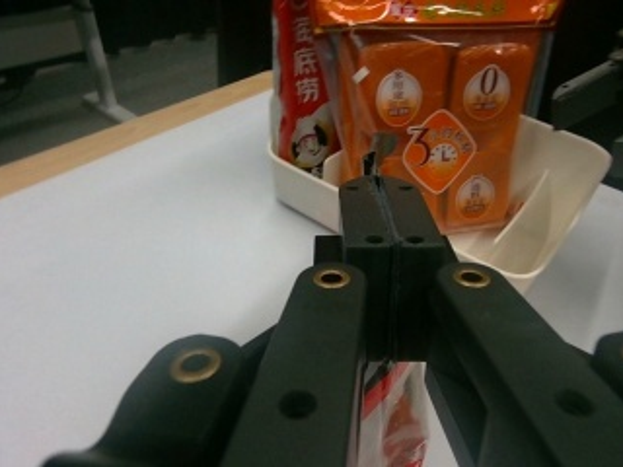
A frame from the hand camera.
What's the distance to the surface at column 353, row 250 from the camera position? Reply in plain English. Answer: The estimated depth of the surface at column 353, row 250 from the camera is 83 mm.
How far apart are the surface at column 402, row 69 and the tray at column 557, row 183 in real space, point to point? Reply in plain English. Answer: The straight-line distance between the surface at column 402, row 69 and the tray at column 557, row 183 is 160 mm.
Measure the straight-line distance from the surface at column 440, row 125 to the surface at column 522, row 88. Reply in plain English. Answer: The distance separating the surface at column 440, row 125 and the surface at column 522, row 88 is roughly 68 mm.
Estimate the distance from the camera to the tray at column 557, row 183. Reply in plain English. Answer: The estimated depth of the tray at column 557, row 183 from the camera is 322 mm.
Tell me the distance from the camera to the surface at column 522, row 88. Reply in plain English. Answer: From the lens, the surface at column 522, row 88 is about 297 mm away.
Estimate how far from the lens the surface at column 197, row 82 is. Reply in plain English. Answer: From where the picture was taken, the surface at column 197, row 82 is about 2012 mm away.
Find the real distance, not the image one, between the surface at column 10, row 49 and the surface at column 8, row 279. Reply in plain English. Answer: The Euclidean distance from the surface at column 10, row 49 to the surface at column 8, row 279 measures 1573 mm.
